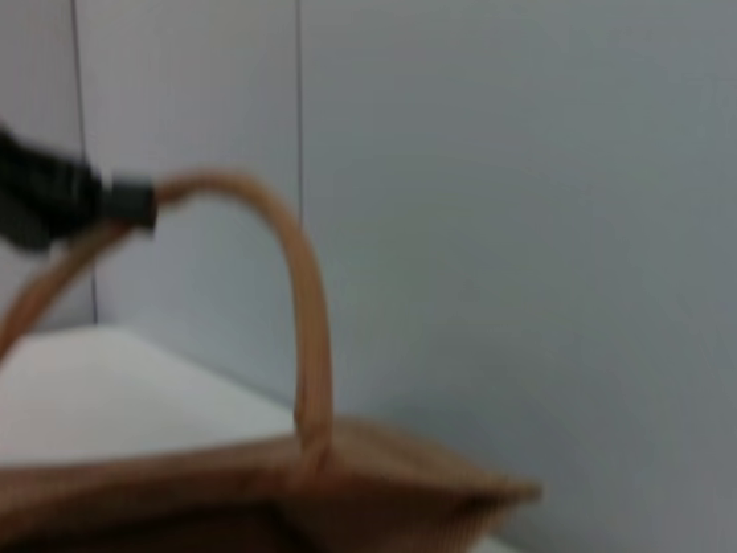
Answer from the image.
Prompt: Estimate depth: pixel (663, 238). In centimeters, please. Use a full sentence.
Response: In this image, the depth of pixel (663, 238) is roughly 39 centimeters.

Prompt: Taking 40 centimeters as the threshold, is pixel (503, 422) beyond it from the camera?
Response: yes

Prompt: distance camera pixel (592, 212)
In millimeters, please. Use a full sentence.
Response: In camera coordinates, pixel (592, 212) has a depth of 413 millimeters.

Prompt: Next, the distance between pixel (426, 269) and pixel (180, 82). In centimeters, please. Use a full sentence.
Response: The estimated distance from pixel (180, 82) to pixel (426, 269) is 34 centimeters.

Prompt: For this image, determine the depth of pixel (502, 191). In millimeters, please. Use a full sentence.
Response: In this image, the depth of pixel (502, 191) is roughly 454 millimeters.

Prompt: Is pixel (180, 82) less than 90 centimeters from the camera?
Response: yes

